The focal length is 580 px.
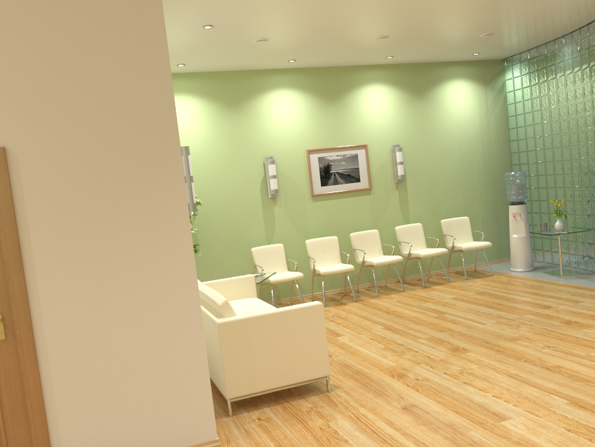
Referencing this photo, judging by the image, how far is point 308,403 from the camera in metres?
4.50

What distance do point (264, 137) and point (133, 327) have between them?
4.95 m

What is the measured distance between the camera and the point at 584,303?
6.58 meters

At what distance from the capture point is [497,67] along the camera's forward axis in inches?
378

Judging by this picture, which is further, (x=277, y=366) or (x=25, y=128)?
(x=277, y=366)

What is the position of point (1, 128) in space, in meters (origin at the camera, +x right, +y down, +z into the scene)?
(-1.75, -0.56, 3.40)

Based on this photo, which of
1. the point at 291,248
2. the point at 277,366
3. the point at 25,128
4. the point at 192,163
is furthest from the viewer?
the point at 291,248

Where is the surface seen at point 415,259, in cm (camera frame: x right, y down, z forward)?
(177, 54, 872)

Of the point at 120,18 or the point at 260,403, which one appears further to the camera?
the point at 260,403

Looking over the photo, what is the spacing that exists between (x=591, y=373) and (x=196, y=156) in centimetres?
542

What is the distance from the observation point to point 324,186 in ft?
28.2

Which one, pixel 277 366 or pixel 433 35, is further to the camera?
pixel 433 35

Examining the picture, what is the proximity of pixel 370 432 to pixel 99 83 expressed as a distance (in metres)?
2.87

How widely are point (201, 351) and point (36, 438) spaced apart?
1120 millimetres

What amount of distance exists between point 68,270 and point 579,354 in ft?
13.6

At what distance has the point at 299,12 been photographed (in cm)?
564

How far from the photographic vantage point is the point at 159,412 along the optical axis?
12.4 feet

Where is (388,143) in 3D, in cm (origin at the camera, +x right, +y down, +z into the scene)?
(141, -124, 895)

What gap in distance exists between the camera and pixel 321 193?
855 centimetres

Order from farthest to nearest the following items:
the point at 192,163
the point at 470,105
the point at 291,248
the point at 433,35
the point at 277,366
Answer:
the point at 470,105 > the point at 291,248 > the point at 192,163 > the point at 433,35 > the point at 277,366

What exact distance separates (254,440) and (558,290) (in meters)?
4.96

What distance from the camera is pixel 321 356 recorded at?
182 inches

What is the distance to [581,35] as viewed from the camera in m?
7.87
